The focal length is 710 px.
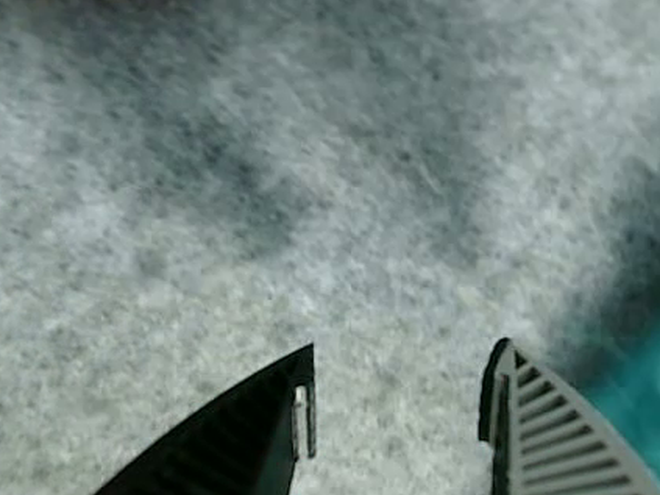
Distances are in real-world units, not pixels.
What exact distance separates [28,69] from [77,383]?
5.9 centimetres

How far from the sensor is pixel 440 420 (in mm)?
143

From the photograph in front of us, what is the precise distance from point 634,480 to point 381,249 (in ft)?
0.19

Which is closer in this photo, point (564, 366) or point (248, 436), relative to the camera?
point (248, 436)

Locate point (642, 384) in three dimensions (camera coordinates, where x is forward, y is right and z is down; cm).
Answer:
(14.0, 6.2, 2.7)

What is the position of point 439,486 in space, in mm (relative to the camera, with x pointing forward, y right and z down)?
(148, 23, 50)

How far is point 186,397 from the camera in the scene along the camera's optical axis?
140 mm

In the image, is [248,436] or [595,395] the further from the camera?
[595,395]

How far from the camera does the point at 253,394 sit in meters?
0.11

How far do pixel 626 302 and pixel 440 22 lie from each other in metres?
0.06

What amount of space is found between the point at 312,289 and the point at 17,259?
0.05 metres

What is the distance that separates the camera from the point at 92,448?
0.14 meters

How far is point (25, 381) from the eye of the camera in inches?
5.41

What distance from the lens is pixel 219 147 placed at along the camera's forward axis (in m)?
0.12

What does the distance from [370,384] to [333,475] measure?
0.074 ft

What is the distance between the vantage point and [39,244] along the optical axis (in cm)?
12.8

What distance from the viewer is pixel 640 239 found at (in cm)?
13.1

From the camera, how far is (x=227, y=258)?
13.0 cm

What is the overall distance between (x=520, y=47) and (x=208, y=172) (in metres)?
0.06

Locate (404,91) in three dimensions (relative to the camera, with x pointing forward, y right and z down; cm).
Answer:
(12.1, 1.3, -2.7)

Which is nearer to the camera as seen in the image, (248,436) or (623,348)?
(248,436)
